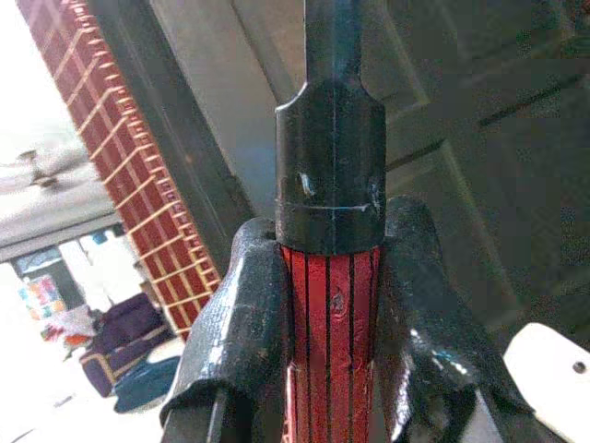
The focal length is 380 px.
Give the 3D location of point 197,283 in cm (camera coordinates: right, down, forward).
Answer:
(-15.6, 9.9, 58.9)

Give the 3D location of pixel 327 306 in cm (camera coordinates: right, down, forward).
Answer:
(0.6, 1.7, 7.5)

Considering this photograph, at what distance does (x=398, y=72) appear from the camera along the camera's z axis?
67.9cm

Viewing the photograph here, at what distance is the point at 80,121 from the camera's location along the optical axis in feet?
2.13

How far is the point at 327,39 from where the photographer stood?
65 mm

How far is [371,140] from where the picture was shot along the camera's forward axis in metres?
0.07

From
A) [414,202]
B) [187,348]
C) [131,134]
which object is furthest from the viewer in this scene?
[131,134]

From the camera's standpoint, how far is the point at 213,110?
2.088 ft

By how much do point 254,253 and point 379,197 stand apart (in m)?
0.03

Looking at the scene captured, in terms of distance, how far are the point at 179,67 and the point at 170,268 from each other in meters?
0.33

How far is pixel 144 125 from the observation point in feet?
1.93

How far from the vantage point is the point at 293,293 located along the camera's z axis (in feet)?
0.25

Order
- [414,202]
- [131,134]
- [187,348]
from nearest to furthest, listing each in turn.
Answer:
[187,348]
[414,202]
[131,134]

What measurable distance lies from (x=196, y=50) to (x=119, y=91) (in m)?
0.15

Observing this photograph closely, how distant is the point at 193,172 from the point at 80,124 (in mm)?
232

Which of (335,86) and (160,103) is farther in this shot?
(160,103)

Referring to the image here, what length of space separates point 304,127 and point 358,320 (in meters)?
0.04

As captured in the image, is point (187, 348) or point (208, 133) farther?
point (208, 133)

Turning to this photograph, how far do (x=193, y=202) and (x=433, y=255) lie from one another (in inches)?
21.99

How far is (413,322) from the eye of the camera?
0.06 m

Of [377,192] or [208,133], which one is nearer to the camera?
[377,192]

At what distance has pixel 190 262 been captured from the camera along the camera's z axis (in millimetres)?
585

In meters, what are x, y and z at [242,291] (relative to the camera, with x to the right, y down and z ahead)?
(-0.010, 0.012, 0.066)
